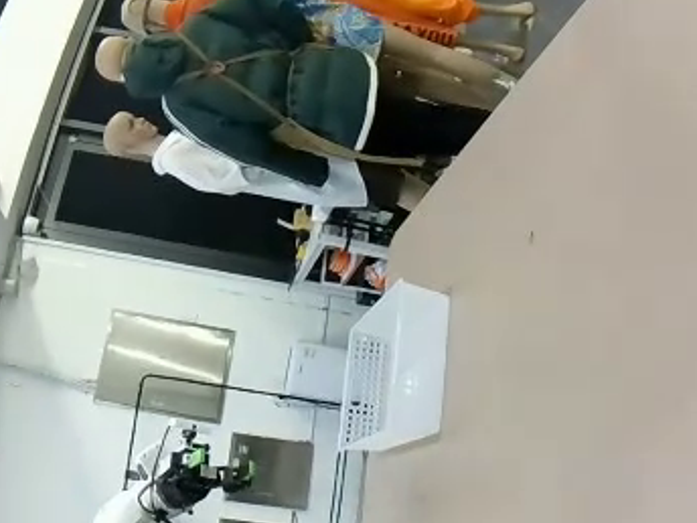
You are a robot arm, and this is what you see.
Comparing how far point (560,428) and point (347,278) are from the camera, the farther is point (347,278).
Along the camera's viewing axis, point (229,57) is 222 centimeters out.
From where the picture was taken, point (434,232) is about 114 centimeters away.
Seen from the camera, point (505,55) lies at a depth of 317 centimeters.
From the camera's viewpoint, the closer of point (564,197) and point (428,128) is point (564,197).
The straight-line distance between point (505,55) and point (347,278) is 134 centimeters.
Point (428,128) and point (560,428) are 184 centimeters apart.
